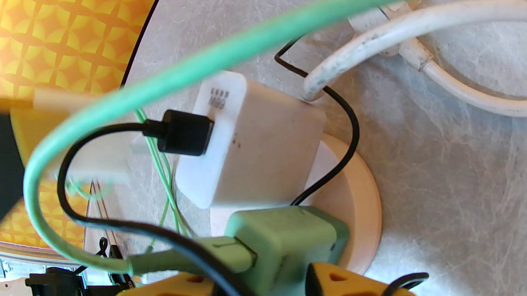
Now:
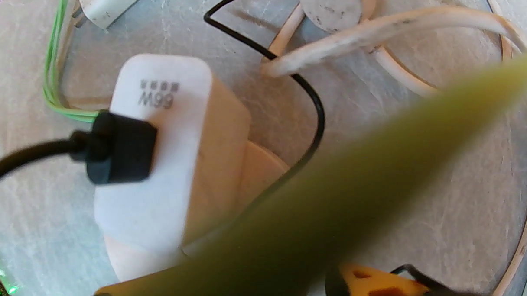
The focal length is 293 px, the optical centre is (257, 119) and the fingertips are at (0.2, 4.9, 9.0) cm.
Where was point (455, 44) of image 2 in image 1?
[521, 45]
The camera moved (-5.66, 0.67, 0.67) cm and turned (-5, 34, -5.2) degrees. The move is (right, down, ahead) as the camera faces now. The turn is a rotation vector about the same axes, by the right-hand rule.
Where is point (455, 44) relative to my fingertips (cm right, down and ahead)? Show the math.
In image 1: (521, 45)
Lens distortion: too large to triangulate
Depth by eye ≈ 13.7 cm
Right of the camera ≈ 11.7 cm
Down from the camera ≈ -4.5 cm
From the fingertips = (right, down, depth) − fingertips = (11.7, -4.5, 13.7) − (0.2, 4.9, 9.0) = (11.5, -9.4, 4.7) cm
Between the fingers? no
